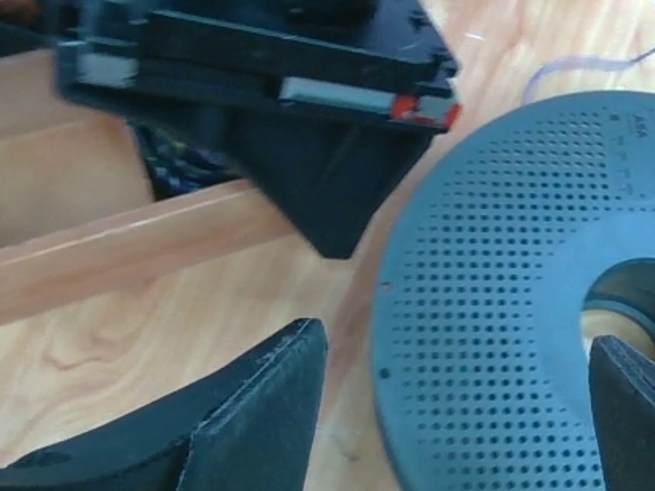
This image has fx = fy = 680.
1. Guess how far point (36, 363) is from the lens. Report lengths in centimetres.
30.0 cm
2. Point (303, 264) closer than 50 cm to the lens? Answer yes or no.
yes
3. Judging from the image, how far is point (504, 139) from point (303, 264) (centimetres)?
10.8 cm
